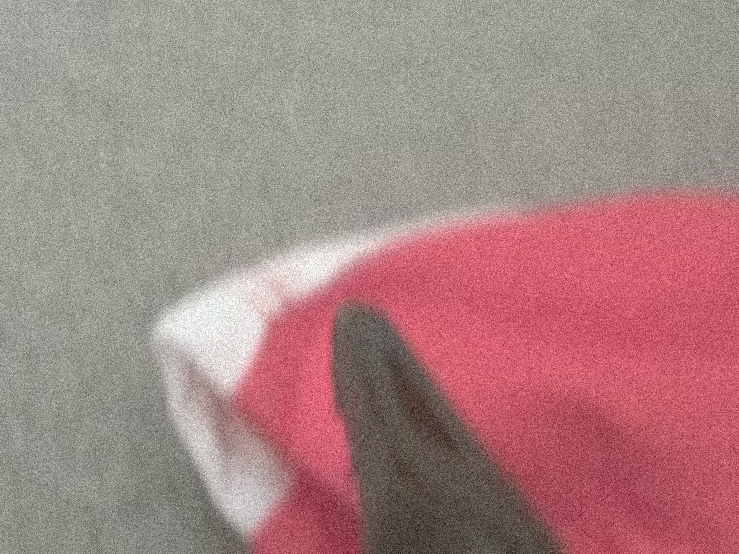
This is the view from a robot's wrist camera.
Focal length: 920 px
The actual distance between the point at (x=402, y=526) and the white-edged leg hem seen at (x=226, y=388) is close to 3.9 cm.
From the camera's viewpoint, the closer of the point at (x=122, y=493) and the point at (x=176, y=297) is the point at (x=122, y=493).
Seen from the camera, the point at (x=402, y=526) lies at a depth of 8.5 cm.
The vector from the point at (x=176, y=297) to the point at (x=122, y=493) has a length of 3.6 cm.
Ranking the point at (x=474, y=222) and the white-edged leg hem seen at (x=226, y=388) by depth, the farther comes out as the point at (x=474, y=222).
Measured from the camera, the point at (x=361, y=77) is 20.0 cm away.
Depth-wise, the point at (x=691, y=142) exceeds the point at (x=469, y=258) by 8.5 cm.
